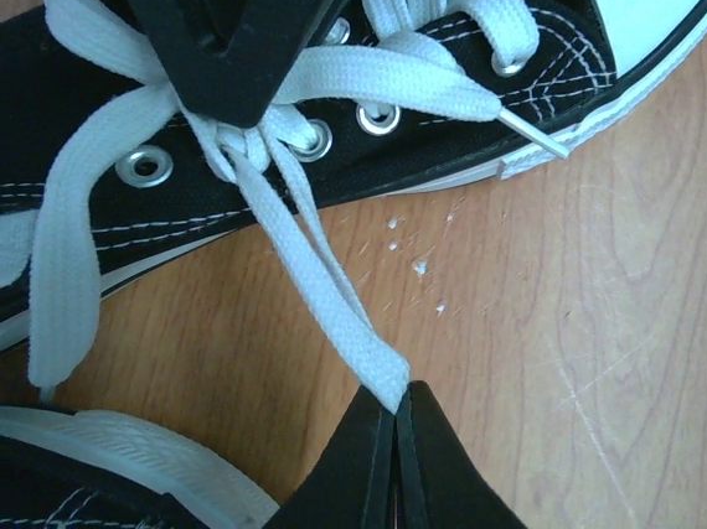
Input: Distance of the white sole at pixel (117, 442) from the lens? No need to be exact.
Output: ~0.11 m.
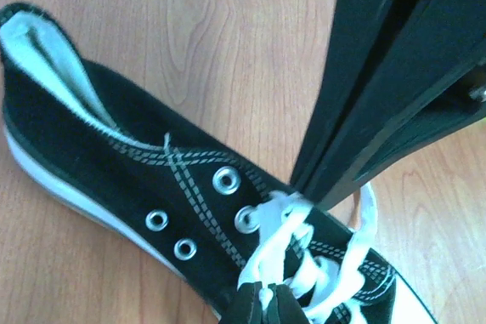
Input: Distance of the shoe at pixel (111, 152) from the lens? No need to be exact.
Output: ~0.13 m.
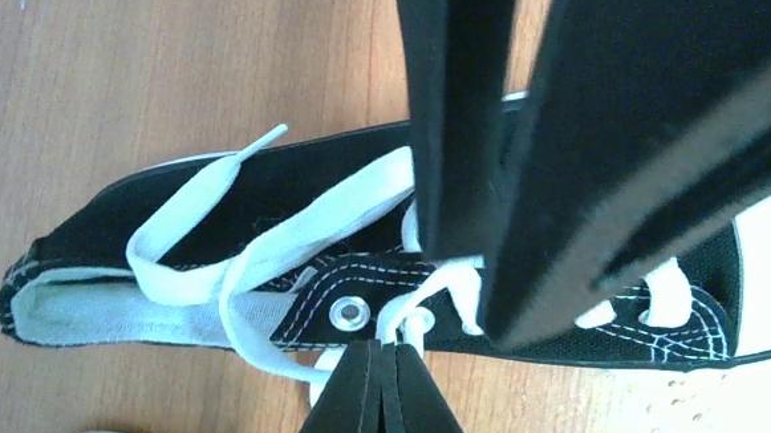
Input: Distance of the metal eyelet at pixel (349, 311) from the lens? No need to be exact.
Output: ~0.13 m.
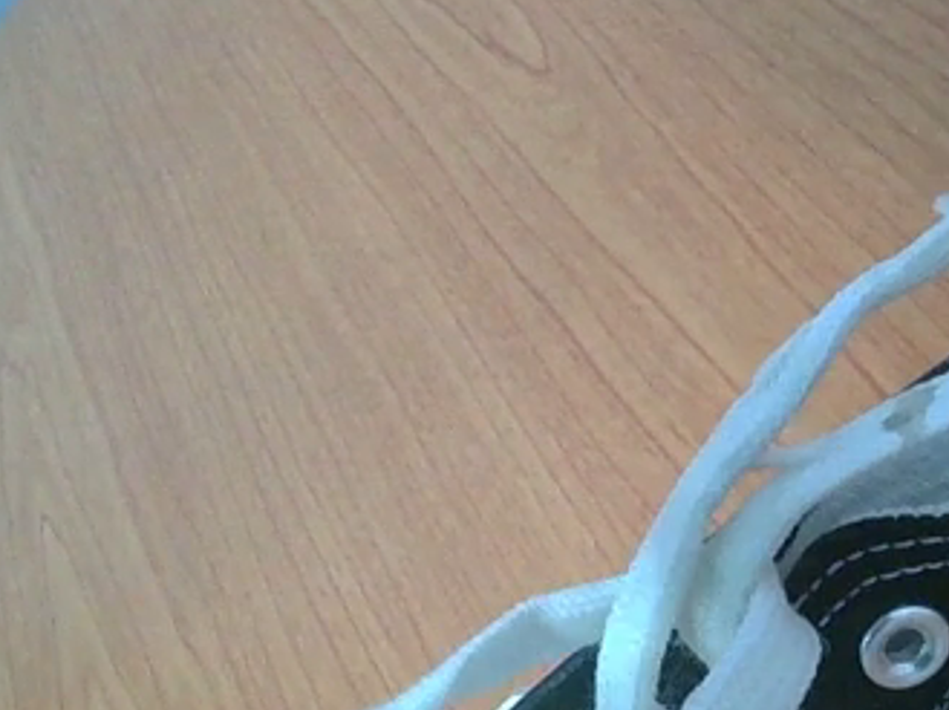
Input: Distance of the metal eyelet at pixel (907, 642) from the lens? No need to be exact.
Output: ~0.12 m.
